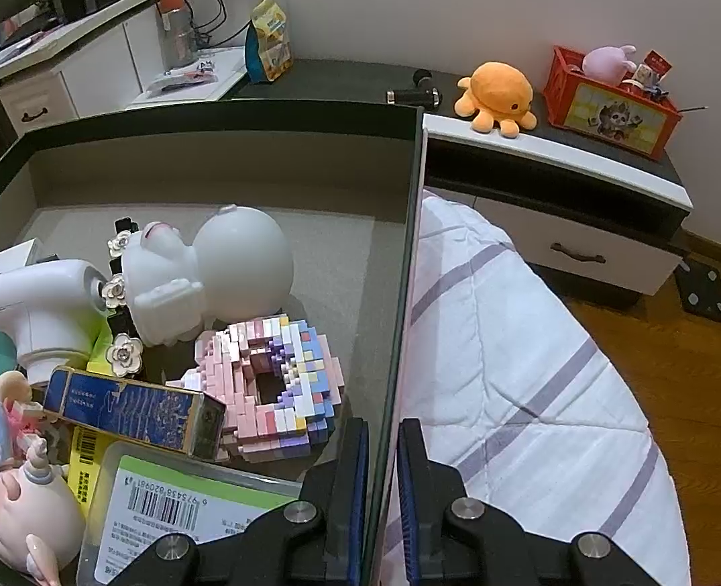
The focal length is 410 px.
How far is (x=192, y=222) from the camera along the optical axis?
21.7 centimetres

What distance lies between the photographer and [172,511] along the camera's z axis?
0.101m

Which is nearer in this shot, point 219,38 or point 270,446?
point 270,446

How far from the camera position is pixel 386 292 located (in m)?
0.186

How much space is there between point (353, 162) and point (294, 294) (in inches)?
3.01

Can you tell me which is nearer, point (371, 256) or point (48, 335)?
point (48, 335)

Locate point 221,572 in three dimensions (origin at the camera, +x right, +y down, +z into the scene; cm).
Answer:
(-2.6, 5.0, 5.9)

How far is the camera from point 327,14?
0.973 m

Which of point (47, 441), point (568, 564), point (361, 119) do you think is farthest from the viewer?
point (361, 119)

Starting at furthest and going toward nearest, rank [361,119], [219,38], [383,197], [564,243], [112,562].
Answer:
[219,38] → [564,243] → [383,197] → [361,119] → [112,562]

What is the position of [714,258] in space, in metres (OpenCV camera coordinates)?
(1.375, -0.175, 1.175)

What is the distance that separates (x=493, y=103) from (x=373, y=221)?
761 millimetres

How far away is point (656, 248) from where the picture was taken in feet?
2.776

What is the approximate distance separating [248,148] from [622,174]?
0.892 meters

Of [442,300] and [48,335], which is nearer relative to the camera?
[48,335]

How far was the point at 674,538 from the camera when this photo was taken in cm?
11.5

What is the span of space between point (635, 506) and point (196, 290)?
0.621ft

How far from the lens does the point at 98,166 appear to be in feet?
0.741

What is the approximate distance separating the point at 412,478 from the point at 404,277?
62mm

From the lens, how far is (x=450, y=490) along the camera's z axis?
82 millimetres

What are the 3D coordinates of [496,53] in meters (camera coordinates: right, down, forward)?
(0.362, -0.669, 0.959)

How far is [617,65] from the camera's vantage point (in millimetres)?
734

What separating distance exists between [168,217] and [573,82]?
3.052 feet
